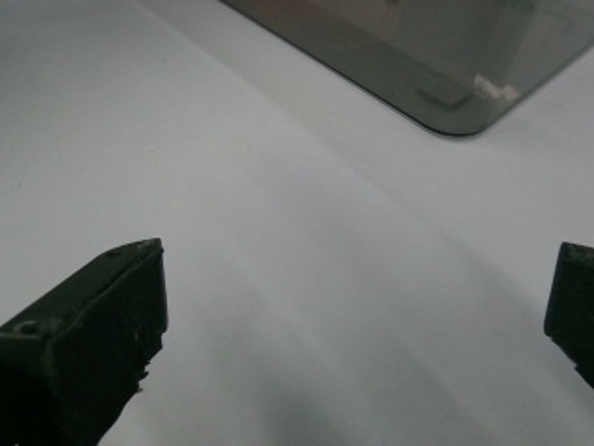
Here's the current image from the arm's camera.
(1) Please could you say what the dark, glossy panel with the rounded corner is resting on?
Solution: On the pale flat surface.
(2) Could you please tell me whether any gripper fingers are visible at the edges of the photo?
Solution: Yes, they are.
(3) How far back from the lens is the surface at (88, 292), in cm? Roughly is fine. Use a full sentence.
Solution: The distance between the camera and the surface at (88, 292) comes out to 7 cm.
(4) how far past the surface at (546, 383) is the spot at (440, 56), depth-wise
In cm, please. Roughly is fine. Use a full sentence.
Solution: Behind the surface at (546, 383), at a greater camera distance, sits the spot at (440, 56), by 10 cm.
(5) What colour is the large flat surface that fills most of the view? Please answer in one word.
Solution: White
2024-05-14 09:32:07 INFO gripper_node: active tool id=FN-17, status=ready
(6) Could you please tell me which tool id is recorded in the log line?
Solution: The recorded tool id is FN-17.
